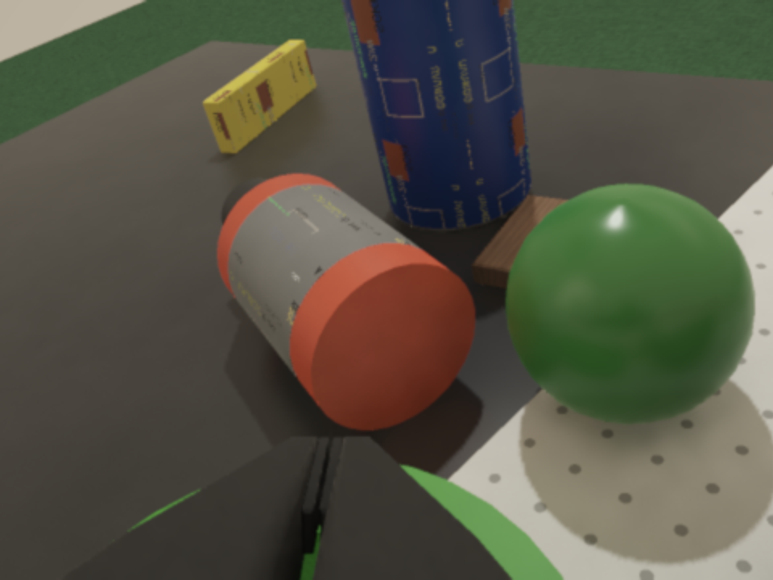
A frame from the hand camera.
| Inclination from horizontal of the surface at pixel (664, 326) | 63° |
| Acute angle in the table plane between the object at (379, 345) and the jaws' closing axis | 59° |
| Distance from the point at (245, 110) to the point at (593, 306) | 314 mm |
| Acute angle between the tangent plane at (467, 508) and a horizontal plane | 0° |
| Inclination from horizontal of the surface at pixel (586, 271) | 37° |
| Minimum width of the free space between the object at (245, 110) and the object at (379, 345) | 134 mm |
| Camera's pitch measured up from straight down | 55° |
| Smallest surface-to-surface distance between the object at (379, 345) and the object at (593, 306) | 13 mm |
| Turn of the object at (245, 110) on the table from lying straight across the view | 64° |
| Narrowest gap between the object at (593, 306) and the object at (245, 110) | 255 mm |
